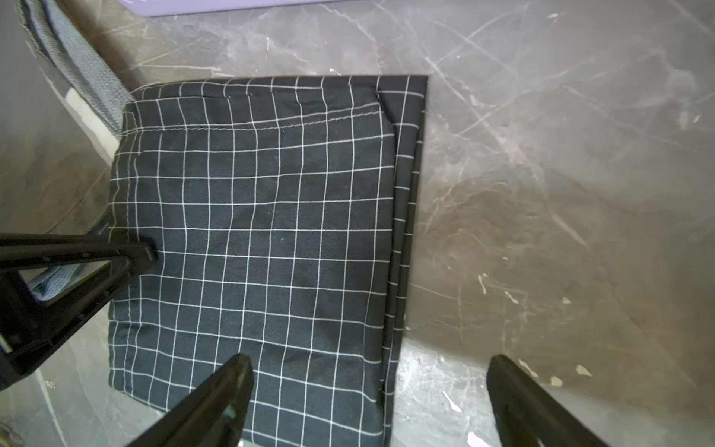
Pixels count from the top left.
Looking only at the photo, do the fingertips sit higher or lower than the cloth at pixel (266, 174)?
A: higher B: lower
B
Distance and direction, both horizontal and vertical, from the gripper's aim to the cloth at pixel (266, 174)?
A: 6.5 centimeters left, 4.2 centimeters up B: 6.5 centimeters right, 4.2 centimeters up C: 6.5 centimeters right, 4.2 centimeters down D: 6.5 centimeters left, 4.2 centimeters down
A
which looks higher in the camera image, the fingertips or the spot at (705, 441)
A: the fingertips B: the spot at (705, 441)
A
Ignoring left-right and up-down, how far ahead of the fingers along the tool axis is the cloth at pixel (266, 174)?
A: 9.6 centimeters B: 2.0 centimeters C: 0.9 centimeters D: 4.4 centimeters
A
